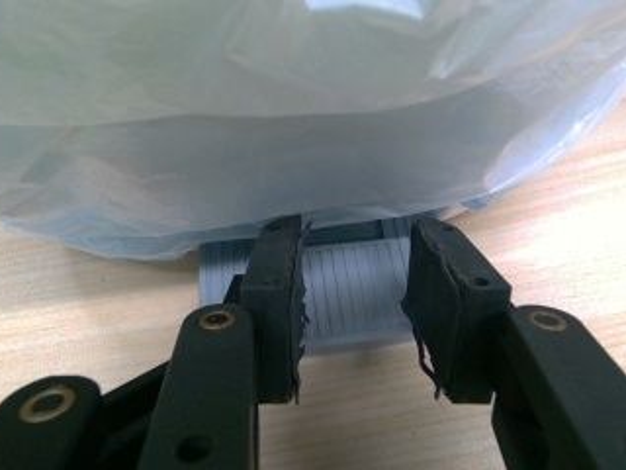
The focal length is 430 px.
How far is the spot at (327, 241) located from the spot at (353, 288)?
Roughly 1.6cm.
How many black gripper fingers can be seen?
Two fingers
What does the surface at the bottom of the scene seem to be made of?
Light wood or wood-look laminate
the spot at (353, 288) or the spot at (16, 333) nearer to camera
The spot at (353, 288).
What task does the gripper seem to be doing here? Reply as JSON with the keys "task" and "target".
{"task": "reaching down to grasp an object", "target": "grey ribbed object"}
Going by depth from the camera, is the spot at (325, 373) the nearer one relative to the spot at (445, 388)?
No.
